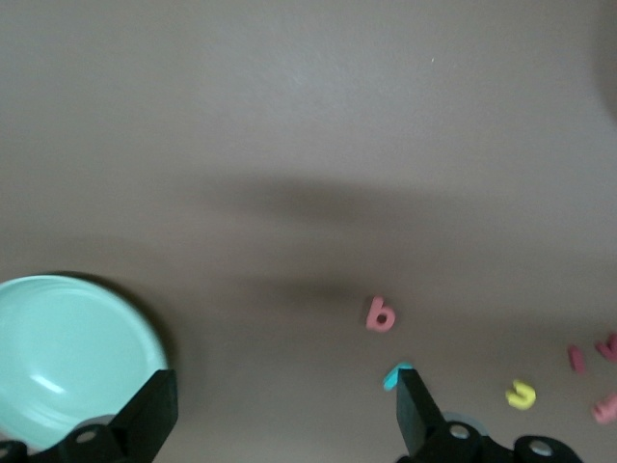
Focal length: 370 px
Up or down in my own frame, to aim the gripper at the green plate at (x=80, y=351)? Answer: Down.
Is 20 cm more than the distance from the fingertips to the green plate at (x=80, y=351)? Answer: No.
